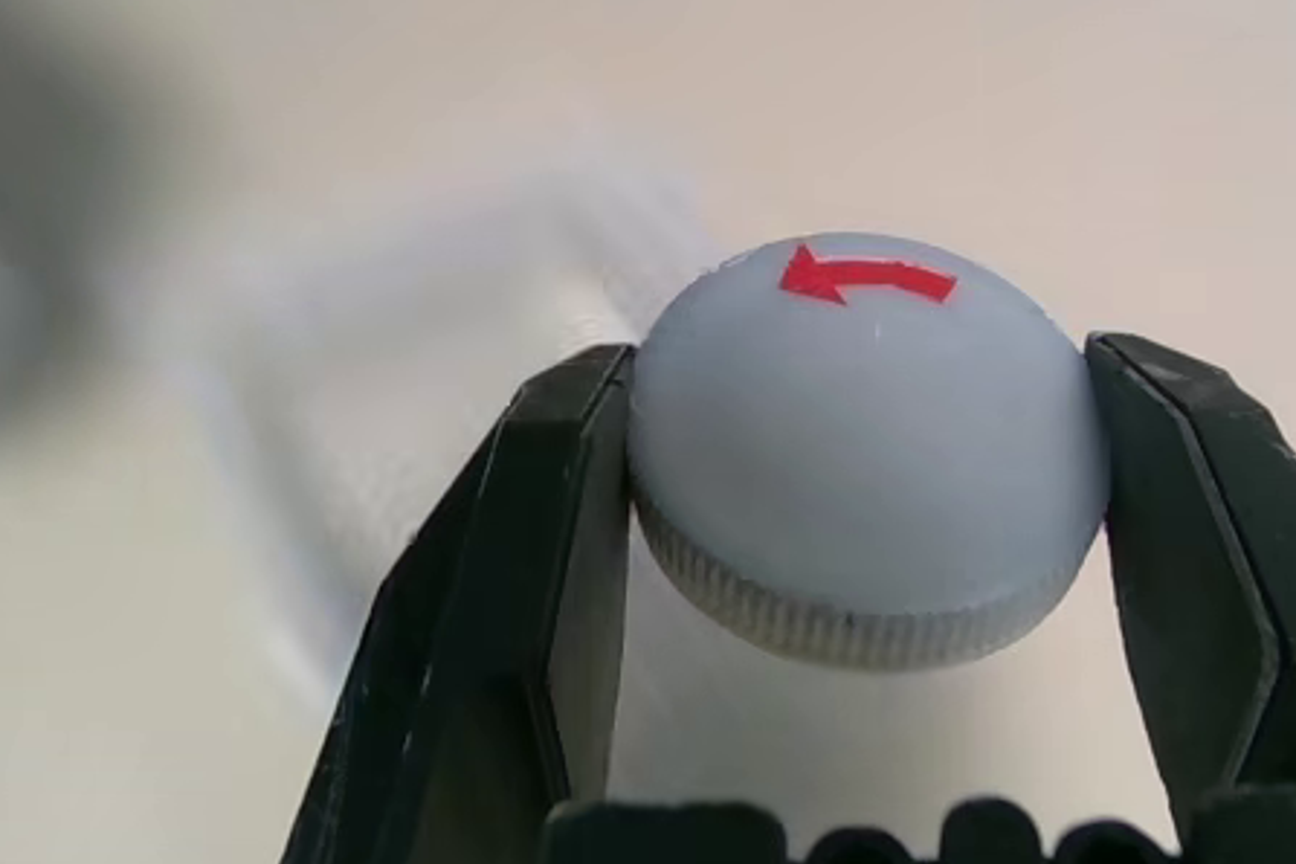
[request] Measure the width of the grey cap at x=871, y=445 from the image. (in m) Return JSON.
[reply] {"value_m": 0.049}
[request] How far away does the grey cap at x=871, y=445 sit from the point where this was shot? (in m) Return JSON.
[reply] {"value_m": 0.113}
